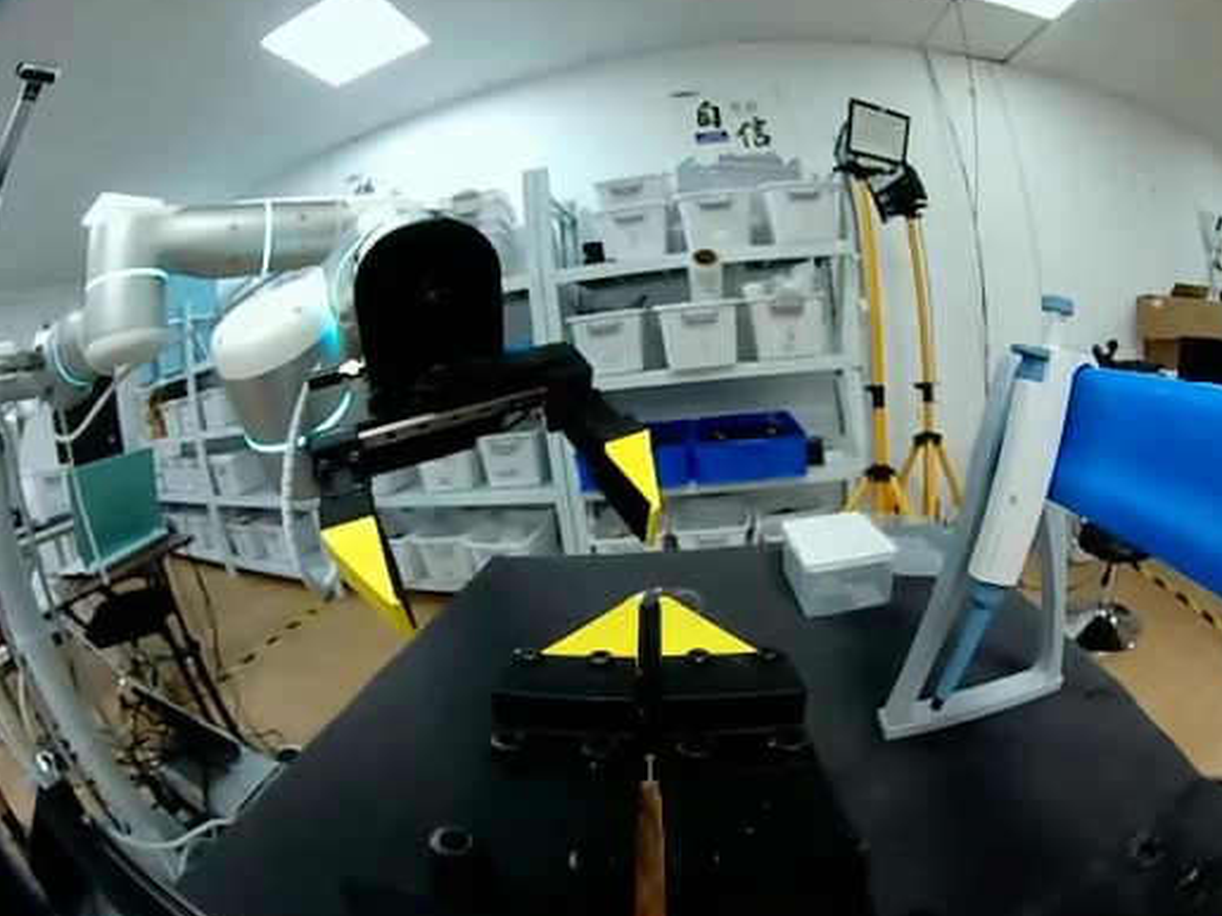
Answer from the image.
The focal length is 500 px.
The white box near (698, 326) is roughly 0.25 metres across.
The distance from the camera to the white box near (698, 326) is 1.69 metres.
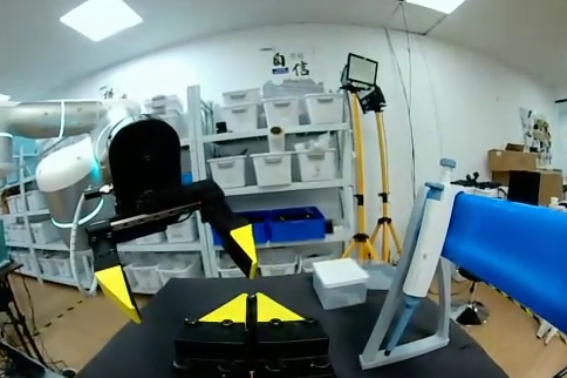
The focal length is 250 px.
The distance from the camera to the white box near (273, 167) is 1.72 metres.
